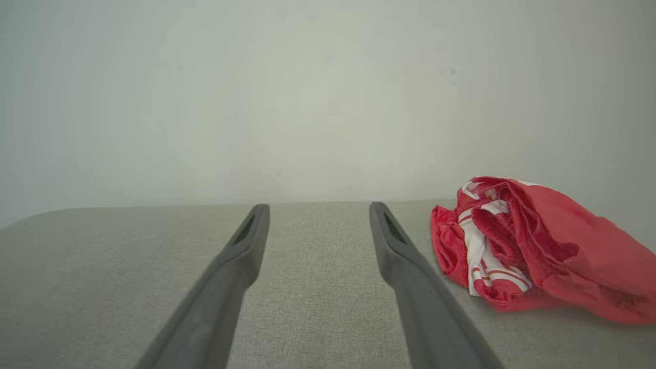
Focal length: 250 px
Q1. How much farther from the camera is the point at [510, 160] than the point at [121, 219]? Tell me briefly.
A1. Looks like 5in.

Q2. Which has the larger distance to the camera, the point at [109, 20] or the point at [375, 332]? Answer in a sentence.
A2. The point at [109, 20] is further.

Q3. Quick one: the point at [352, 298] nearer the lens than the point at [576, 63]? (Y/N)
A3. Y

Q4. How far is the point at [552, 177] from where the picture was taken? Tell me briefly.
A4. Around 22in.

